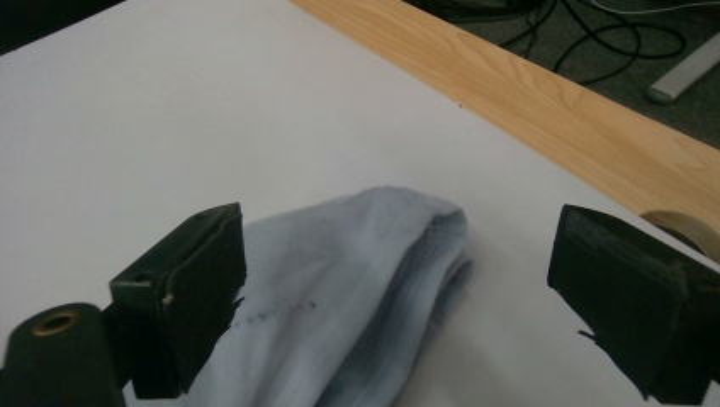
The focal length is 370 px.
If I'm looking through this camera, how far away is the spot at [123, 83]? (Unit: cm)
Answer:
33.9
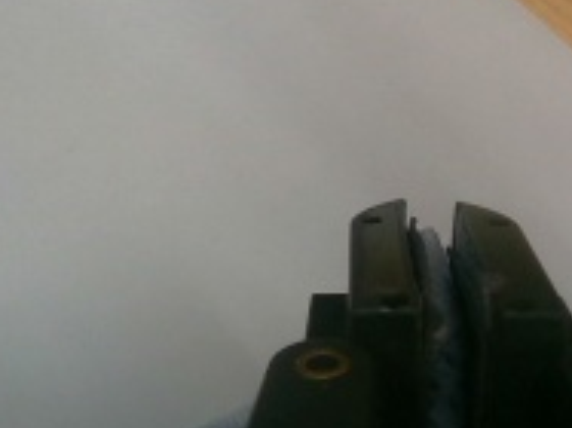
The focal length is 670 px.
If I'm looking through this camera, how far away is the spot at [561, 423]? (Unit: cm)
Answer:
6.9
